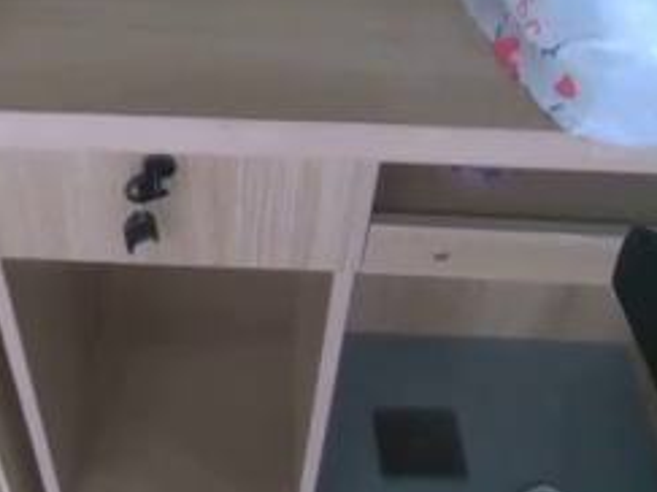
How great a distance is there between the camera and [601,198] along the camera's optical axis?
67.6cm

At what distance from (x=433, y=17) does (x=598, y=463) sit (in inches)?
29.48

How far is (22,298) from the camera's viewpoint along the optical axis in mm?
711

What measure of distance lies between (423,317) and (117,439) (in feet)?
1.566

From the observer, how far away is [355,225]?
0.630 meters

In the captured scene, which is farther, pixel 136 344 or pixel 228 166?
pixel 136 344

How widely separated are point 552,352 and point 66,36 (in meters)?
0.904

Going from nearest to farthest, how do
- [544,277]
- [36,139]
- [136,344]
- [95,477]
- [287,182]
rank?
[36,139] → [287,182] → [544,277] → [95,477] → [136,344]

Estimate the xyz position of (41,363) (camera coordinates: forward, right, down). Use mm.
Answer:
(782, -262, 107)

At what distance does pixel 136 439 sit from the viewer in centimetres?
99.3

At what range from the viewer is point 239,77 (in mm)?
578

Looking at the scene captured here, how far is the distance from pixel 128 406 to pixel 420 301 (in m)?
0.438

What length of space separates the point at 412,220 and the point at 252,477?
466 millimetres

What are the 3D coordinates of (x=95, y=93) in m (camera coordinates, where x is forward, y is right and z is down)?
(0.549, -0.146, -0.095)

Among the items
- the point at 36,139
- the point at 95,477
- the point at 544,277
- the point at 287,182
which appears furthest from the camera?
the point at 95,477

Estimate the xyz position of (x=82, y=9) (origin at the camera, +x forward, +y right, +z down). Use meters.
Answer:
(0.609, -0.171, -0.164)

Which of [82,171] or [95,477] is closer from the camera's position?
[82,171]

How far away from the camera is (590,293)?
1258 millimetres

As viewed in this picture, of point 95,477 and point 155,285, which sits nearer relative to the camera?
point 95,477

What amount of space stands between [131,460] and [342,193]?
514 millimetres

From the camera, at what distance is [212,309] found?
1.131m

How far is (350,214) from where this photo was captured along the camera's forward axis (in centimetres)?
62.1

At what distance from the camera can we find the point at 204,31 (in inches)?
23.89
